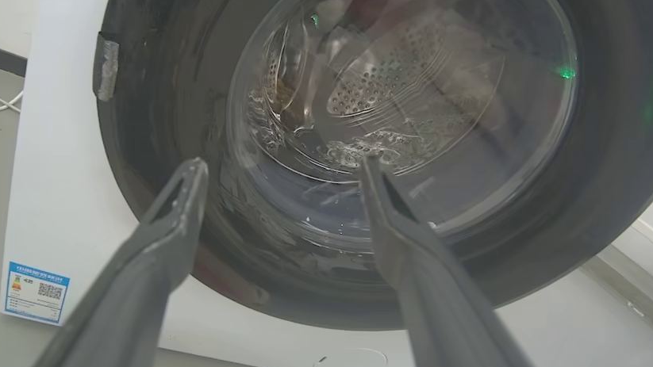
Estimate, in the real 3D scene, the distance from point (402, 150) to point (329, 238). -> 127 millimeters
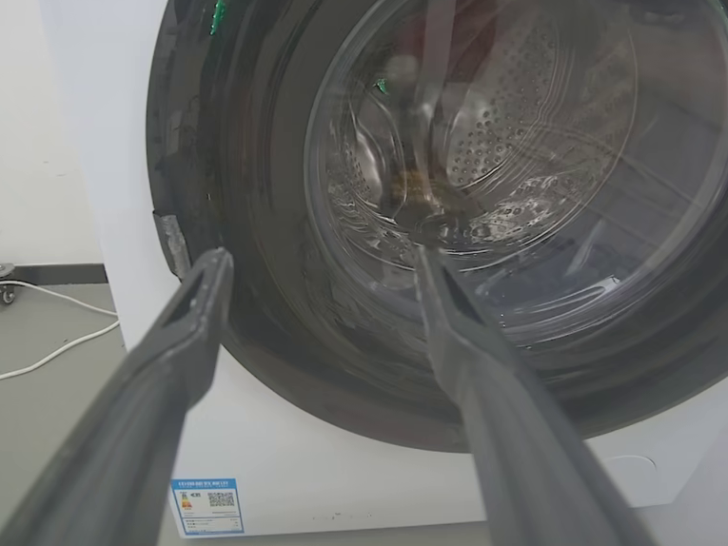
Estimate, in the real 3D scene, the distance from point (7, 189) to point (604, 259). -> 1055 millimeters
